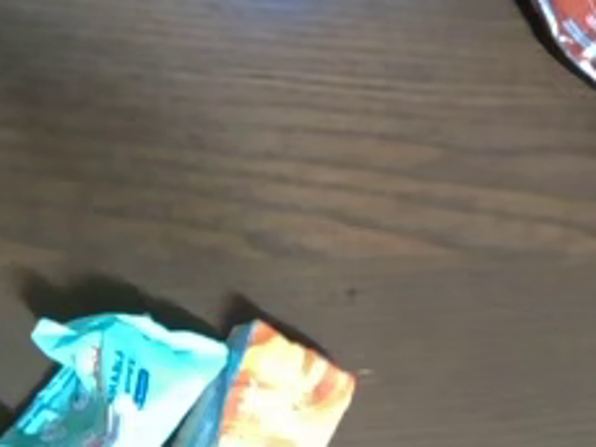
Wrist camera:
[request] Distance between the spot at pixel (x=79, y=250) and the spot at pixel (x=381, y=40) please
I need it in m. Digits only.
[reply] 0.191
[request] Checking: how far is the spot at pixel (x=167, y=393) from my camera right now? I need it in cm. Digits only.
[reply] 30.6
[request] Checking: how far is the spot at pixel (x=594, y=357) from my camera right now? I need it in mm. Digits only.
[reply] 429
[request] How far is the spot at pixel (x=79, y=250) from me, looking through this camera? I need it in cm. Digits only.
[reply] 34.8
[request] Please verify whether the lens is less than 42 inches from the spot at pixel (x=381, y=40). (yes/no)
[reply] Yes.
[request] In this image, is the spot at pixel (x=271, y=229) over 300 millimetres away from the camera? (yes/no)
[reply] Yes.
